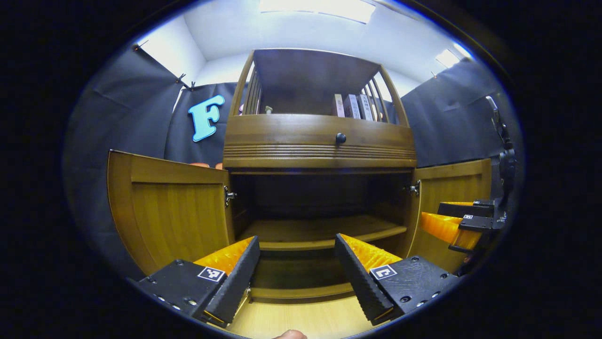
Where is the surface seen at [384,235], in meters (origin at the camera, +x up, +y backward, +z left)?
(-0.203, -0.338, -0.239)

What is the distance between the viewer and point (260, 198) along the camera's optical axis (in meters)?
0.632

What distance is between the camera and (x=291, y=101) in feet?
2.542

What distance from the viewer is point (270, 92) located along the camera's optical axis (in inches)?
28.03

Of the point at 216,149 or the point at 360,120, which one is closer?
the point at 360,120

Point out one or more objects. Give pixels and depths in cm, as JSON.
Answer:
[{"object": "inner shelf", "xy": [320, 230], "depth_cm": 45.3}, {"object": "round dark knob", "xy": [340, 138], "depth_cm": 32.6}, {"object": "wooden shoe cabinet", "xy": [320, 141], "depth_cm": 33.7}]

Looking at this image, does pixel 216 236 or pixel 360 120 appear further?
pixel 360 120

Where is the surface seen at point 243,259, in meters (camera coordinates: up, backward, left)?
(-0.075, -0.090, 0.042)

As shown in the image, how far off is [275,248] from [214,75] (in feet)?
4.961

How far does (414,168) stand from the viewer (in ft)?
1.162

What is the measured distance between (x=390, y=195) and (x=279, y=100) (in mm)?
772

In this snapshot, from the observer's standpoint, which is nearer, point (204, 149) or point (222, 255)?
point (222, 255)

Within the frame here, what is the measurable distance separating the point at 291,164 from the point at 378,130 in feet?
0.864

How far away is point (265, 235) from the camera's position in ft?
1.343

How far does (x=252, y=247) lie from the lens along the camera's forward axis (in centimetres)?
11.8

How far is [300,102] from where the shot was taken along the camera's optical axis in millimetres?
780

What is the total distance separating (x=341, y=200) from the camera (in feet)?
2.145

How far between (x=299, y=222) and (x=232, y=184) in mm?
327
